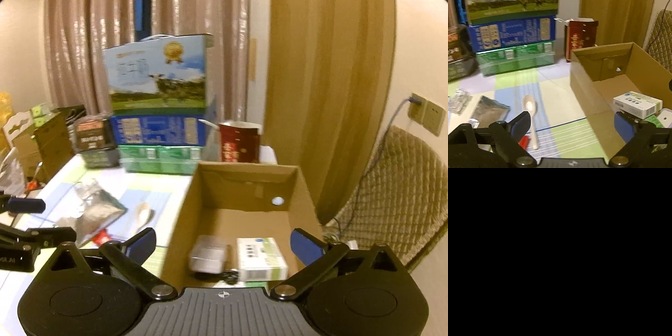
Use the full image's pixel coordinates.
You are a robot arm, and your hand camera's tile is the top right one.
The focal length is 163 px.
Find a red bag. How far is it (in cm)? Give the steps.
Location: (580, 38)
Edge pixels: (564, 40), (596, 33)
Span in the image = sqrt((596 - 564)^2 + (40 - 33)^2) = 33 px
Real span: about 10.9 cm
Distance = focal length * real span / span in the image = 163 * 10.9 / 33 = 53.8 cm
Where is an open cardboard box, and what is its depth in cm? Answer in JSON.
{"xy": [582, 75], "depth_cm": 37.3}
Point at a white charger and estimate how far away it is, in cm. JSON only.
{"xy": [668, 117], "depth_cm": 34.9}
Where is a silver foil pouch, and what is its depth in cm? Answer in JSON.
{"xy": [489, 112], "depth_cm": 34.2}
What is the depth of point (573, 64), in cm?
42.2
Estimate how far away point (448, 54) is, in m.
0.405
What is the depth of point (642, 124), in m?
0.098
